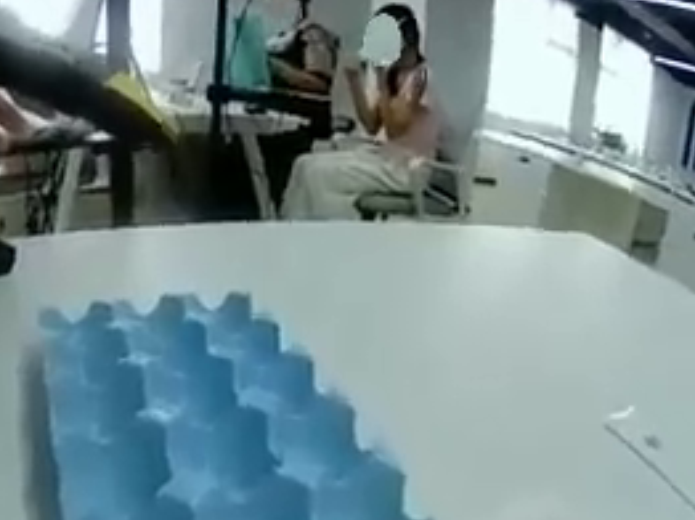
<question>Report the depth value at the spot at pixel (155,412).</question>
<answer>around 22.7 centimeters</answer>
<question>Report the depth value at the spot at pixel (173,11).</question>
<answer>around 402.9 centimeters</answer>
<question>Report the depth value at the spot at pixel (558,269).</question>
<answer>around 74.9 centimeters</answer>
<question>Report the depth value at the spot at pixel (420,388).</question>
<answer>around 37.0 centimeters</answer>
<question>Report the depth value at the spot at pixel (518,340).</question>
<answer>around 48.3 centimeters</answer>
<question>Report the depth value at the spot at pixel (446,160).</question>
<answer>around 242.6 centimeters</answer>
